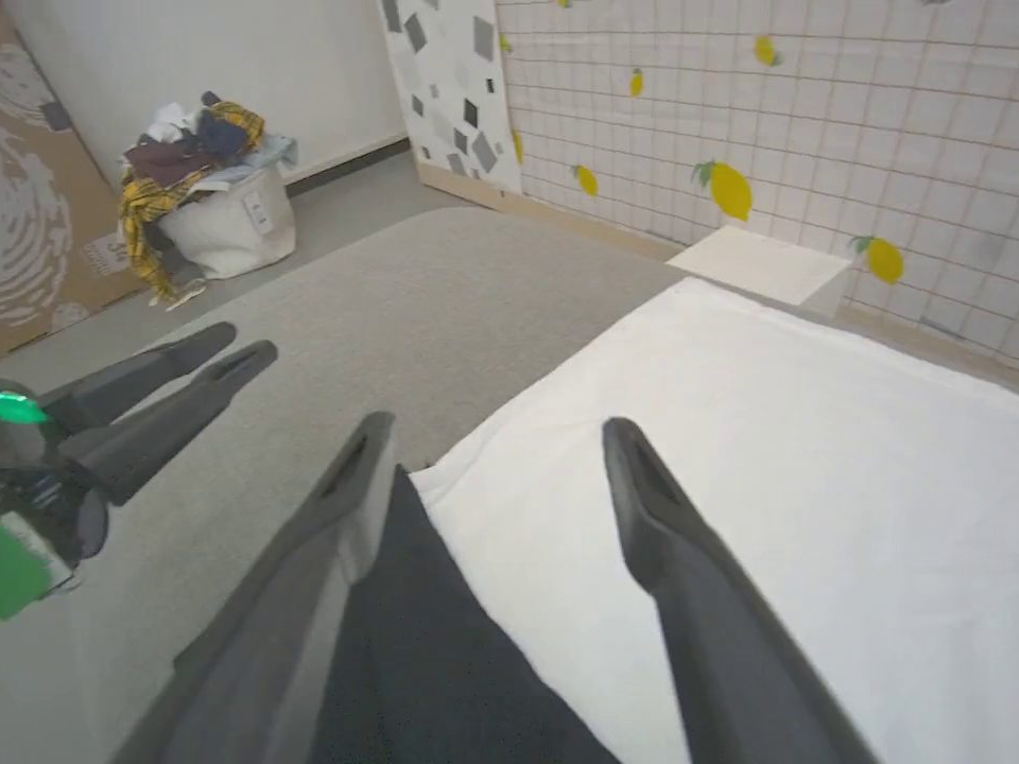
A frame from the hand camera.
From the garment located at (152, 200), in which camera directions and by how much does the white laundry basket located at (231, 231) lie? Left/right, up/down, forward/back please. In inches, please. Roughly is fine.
right 5in, down 2in, forward 5in
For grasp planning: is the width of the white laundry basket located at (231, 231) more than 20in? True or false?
false
